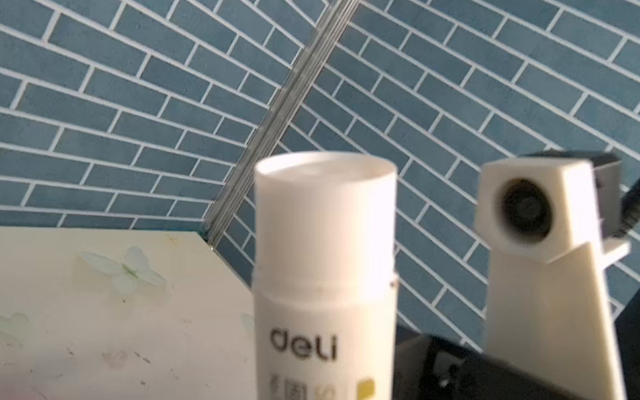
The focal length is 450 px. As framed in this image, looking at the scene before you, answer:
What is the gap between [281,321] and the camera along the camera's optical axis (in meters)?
0.064

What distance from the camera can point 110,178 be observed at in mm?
657

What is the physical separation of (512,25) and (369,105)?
248mm

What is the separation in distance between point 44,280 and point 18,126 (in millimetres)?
168

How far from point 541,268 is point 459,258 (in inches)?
21.58

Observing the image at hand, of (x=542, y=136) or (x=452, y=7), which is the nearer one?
(x=542, y=136)

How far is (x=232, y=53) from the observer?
690 millimetres

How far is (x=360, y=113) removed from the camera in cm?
77.7

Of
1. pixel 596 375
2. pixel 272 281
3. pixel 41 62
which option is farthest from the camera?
pixel 41 62

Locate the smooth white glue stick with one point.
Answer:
[324,296]

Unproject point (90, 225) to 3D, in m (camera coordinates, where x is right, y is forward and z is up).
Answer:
(-0.345, 0.683, -0.034)

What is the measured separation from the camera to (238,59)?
0.706 m

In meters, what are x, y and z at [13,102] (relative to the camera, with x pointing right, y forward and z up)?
(-0.341, 0.498, 0.103)

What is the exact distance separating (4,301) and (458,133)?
2.022ft

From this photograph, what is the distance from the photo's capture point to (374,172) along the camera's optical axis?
0.067m

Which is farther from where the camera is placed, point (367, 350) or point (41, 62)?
point (41, 62)

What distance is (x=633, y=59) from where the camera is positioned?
0.600 meters

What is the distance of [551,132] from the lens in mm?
641
